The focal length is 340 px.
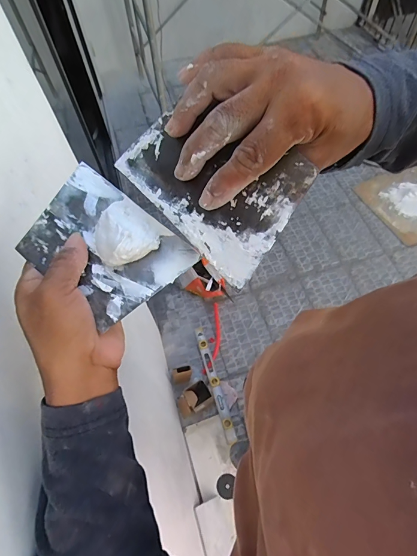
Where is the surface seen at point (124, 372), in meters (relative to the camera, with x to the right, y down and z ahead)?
(-0.436, 0.492, 1.747)

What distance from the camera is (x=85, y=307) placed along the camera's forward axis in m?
0.25

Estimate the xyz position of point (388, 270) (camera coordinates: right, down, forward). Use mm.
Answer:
(1310, -55, 2440)

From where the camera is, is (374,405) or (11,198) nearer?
(374,405)

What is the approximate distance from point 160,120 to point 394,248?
2.66 meters

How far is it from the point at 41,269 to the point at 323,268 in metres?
2.31

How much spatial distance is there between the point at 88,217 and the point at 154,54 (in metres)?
2.43

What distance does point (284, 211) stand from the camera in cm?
21.8

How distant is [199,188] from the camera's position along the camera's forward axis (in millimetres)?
243

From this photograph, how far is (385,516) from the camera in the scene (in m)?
0.17

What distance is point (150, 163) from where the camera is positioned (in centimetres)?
26.0

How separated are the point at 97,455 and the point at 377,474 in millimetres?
183

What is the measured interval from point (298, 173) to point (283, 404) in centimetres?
22.9

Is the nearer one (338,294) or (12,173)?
(12,173)

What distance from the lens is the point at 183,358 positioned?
6.660 feet

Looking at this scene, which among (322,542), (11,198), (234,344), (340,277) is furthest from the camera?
(340,277)

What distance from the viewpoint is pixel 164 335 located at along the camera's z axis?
2.09m

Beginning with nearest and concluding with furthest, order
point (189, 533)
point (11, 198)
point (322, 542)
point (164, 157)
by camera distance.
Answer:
1. point (322, 542)
2. point (164, 157)
3. point (11, 198)
4. point (189, 533)

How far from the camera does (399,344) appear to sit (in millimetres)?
230

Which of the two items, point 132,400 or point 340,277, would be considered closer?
point 132,400

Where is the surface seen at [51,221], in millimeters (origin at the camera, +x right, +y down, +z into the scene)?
(-139, -50, 295)

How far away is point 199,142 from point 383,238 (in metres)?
2.66

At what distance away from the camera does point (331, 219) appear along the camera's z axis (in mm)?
2512
